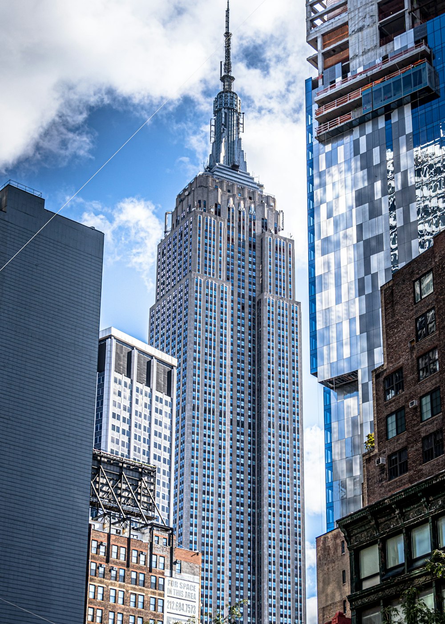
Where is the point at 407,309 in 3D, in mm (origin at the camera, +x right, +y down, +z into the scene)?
(12651, -167, 67250)

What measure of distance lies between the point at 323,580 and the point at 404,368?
73.9 ft

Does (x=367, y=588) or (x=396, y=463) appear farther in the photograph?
(x=396, y=463)

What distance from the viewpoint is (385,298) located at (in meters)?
70.3

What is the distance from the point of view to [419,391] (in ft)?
211

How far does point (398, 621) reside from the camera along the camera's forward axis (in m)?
47.2

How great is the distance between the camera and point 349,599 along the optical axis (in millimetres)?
58375

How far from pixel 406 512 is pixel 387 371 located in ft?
50.3

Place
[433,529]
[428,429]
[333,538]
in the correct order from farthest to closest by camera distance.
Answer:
1. [333,538]
2. [428,429]
3. [433,529]

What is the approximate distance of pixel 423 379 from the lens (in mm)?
64062

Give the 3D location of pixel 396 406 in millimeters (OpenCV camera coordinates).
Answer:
(11759, 6353, 66500)

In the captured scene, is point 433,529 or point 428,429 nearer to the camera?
point 433,529

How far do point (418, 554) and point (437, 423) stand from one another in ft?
36.7

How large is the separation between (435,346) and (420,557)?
50.2 ft

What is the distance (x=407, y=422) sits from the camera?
6519 cm

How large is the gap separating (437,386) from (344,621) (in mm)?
15996

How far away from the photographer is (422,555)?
5300cm

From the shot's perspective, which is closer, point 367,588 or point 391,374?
point 367,588

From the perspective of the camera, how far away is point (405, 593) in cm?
4419

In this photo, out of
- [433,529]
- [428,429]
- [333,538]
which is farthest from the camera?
[333,538]

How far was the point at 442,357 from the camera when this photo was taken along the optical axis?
203ft

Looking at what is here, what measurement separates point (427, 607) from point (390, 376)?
2249 cm

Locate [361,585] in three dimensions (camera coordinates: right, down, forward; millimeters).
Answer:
(8138, 15951, 57656)
